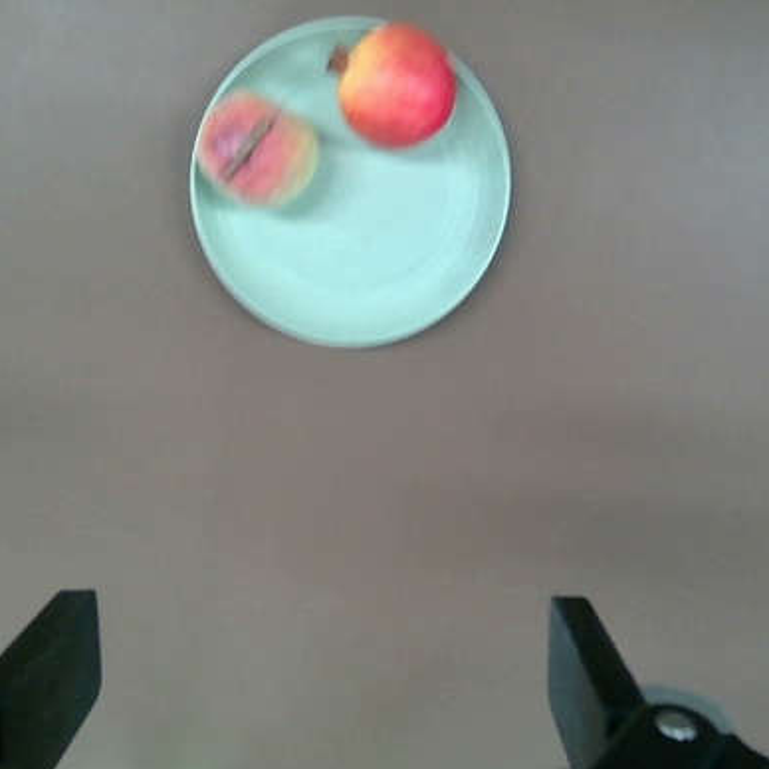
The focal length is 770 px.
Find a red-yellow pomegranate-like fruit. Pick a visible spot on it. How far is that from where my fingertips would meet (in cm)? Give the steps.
Where the fingertips would meet: at (331, 613), depth ~ 16.4 cm
Red-yellow pomegranate-like fruit: at (397, 88), depth ~ 49.0 cm
Forward = object depth - fingertip depth = 49.0 - 16.4 = 32.6 cm
Right of the fingertips ~ 2.1 cm
Down from the fingertips ~ -21.7 cm
Total distance = sqrt(forward**2 + right**2 + down**2) = sqrt(32.6**2 + 2.1**2 + (-21.7)**2) = 39.2 cm
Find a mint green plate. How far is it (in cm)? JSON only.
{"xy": [391, 232], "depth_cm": 57.0}
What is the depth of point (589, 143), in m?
0.56
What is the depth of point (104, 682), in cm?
63.5
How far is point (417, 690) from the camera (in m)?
0.64
